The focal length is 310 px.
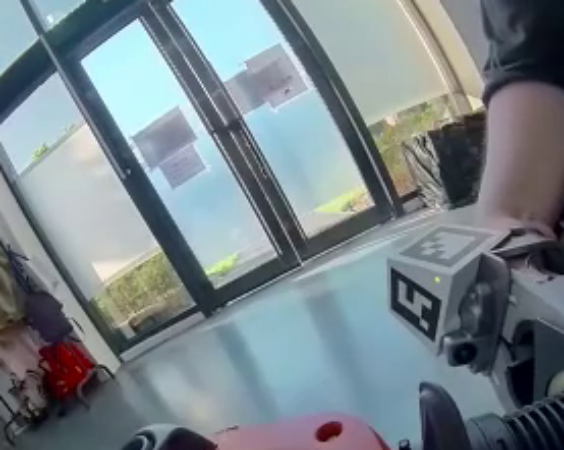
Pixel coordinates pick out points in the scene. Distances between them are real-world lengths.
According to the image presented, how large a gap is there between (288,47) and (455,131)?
1326 mm

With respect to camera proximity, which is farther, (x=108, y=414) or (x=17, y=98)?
(x=17, y=98)

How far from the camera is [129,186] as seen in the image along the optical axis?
7.474 ft

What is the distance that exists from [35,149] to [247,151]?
1808 millimetres

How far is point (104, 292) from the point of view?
2325 mm

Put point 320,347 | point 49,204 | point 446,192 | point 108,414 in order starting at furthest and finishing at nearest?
point 49,204, point 446,192, point 108,414, point 320,347

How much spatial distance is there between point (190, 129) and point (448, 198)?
1.850m

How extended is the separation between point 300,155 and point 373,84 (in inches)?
32.04

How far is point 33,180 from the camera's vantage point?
224.3 centimetres

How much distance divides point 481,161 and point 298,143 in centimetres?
126.6

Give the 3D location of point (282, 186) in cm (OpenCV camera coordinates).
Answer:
(0.1, -29.4, 240.3)

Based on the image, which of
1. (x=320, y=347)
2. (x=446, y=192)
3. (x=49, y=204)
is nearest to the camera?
(x=320, y=347)

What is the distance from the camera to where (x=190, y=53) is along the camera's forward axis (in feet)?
7.545

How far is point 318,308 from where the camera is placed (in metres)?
1.497

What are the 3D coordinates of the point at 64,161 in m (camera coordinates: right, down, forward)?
(-1.751, -0.620, 2.263)

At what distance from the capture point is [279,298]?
6.329 feet

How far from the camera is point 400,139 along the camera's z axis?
245.6cm

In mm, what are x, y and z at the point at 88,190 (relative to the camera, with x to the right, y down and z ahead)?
(-1537, -355, 2284)

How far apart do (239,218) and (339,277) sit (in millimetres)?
967

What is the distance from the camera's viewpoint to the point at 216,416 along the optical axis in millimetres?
953

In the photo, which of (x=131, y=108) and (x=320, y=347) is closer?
(x=320, y=347)

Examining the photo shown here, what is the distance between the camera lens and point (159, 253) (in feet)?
7.697

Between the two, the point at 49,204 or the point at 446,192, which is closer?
the point at 446,192
